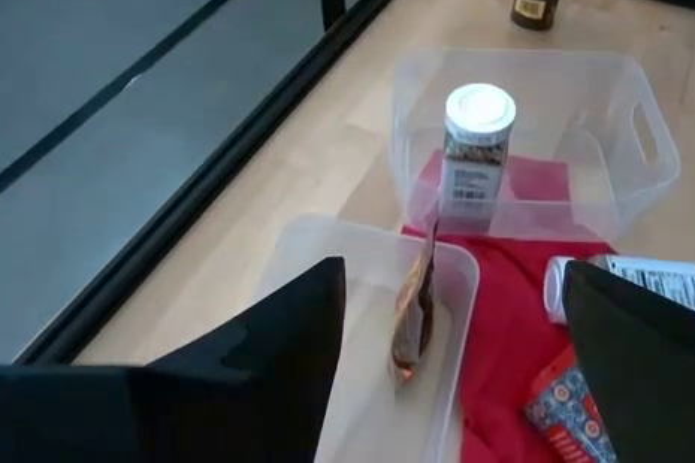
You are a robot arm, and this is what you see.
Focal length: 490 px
Input: Is the gripper pointing at the white-capped bottle located at (477, 157) tightly enough, meaning within 0.02 meters? True or false?
Output: False.
Input: Can you tell me how I should move the hand, sideways, vertically and forward or back, to get to the dark brown packet located at (414, 317) in m? Digits only. Positive means right and up and forward.
Output: [-0.002, -0.098, 0.135]
Input: Where along the depth axis is the white-capped bottle located at (477, 157), counting from the camera in m? Digits only.
Output: 0.316
